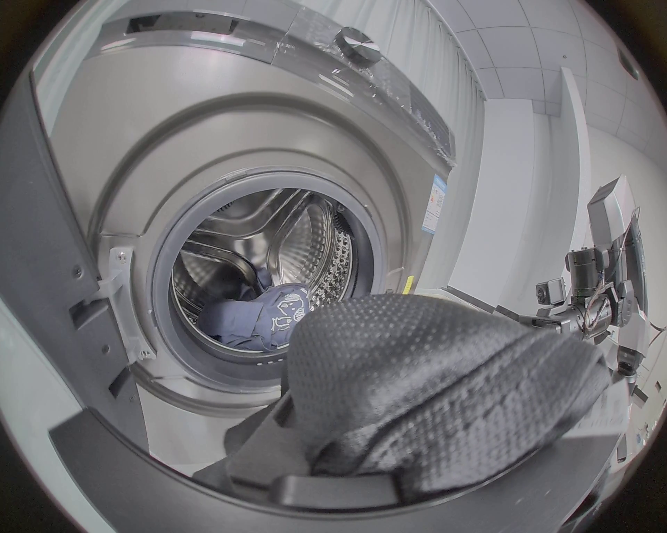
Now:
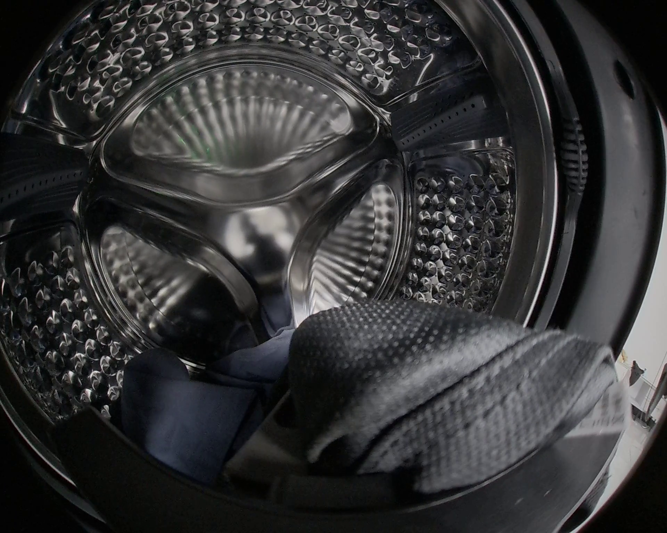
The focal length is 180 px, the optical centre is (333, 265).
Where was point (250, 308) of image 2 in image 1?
[252, 279]
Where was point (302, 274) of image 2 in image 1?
[274, 260]
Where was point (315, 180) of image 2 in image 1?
[274, 216]
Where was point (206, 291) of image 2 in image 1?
[230, 274]
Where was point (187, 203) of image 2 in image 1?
[217, 236]
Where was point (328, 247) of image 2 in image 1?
[285, 246]
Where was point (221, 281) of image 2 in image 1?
[238, 268]
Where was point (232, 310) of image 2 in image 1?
[243, 281]
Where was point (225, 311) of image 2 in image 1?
[240, 283]
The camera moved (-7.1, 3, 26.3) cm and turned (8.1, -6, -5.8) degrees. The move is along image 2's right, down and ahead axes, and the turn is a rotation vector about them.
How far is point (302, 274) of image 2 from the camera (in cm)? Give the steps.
Match in image 1: (274, 260)
Lens distortion: small
With the camera's turn undone = (274, 260) rotated by (-8.1, 6, 5.8) degrees = (294, 280)
Shift in x = 294 - 302 = -8 px, too small to triangulate
Depth by eye ≈ 22.9 cm
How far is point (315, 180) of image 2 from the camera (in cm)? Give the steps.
Match in image 1: (274, 216)
Lens distortion: small
With the camera's turn undone = (274, 216) rotated by (-8.1, 6, 5.8) degrees = (299, 239)
Shift in y = 239 - 180 = 59 px
Pixels from centre = 239 - 265 = -26 px
Depth = (focal length * move down - pixels from centre * move ahead) / shift = (180 * 3 - (-26) * 26.3) / 59 = (540 - (-683.8)) / 59 = 1223.8 / 59 = 20.7 cm
